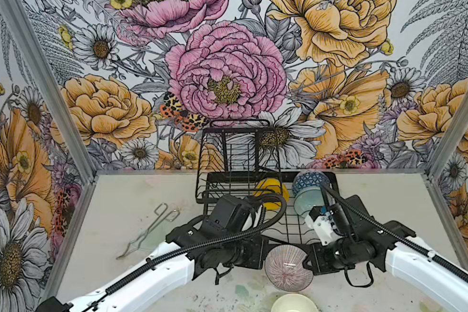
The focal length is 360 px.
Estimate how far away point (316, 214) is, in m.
0.792
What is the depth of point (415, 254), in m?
0.560
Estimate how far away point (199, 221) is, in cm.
65.1
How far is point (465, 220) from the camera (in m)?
1.112
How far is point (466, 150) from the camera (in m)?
1.104
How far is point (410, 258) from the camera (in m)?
0.560
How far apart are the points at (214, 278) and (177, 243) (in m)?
0.134
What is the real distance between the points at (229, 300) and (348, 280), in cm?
33.9
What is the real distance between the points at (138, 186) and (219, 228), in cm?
67.7
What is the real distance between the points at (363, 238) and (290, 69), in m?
0.578
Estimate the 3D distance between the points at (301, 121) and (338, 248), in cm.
52.3
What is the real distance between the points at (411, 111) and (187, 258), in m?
0.890
